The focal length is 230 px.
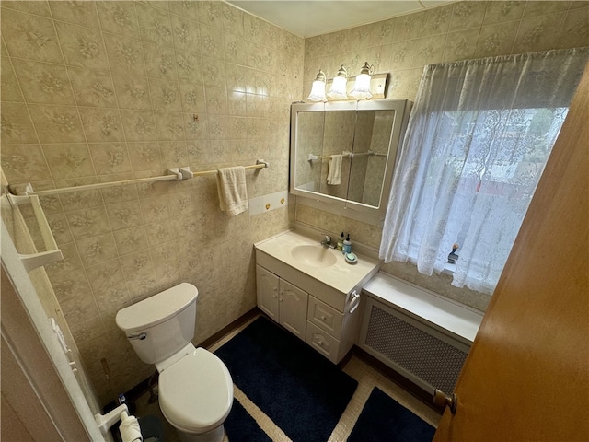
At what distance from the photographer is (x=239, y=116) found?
1542 mm

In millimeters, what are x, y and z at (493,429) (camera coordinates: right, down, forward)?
(414, 433, 487)

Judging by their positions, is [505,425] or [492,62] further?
[492,62]

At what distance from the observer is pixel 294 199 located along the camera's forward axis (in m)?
2.20

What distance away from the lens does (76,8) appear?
36.3 inches

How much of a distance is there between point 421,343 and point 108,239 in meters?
1.91

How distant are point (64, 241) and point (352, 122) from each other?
1.76 m

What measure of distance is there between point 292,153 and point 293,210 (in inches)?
21.3

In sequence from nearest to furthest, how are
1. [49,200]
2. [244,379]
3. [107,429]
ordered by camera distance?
[107,429]
[49,200]
[244,379]

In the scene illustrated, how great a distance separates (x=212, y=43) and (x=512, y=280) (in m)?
1.68

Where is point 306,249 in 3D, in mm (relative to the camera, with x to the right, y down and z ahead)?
(109, 245, 2049)

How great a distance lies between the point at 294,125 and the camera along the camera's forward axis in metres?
1.88

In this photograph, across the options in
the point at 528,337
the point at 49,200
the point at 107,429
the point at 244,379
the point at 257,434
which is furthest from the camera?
the point at 244,379

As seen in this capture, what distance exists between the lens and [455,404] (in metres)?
0.74

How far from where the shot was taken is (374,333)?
172 cm

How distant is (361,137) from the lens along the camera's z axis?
1.64 meters

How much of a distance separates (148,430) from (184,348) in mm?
409

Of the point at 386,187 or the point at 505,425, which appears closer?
the point at 505,425

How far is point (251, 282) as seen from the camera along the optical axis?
2.08 meters

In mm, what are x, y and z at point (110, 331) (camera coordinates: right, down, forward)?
(-1052, 635, 1343)

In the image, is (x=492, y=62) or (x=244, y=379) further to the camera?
(x=244, y=379)

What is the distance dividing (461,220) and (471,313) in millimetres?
603

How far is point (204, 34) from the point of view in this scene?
127 cm
